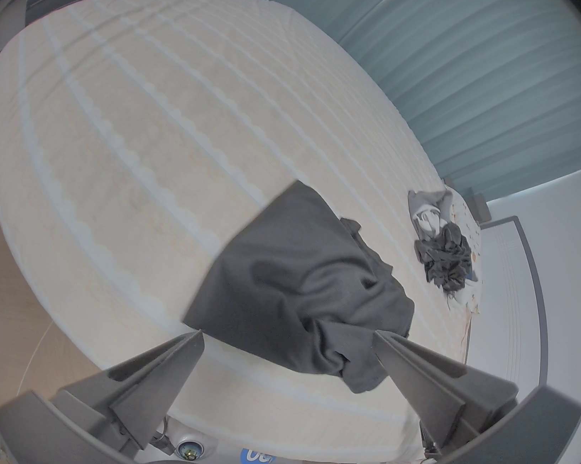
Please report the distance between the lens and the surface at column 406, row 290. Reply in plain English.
The camera is separated from the surface at column 406, row 290 by 34.0 centimeters.
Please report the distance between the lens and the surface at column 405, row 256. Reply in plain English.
The camera is separated from the surface at column 405, row 256 by 37.1 centimeters.
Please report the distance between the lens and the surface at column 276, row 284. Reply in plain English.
The camera is separated from the surface at column 276, row 284 by 17.3 centimeters.
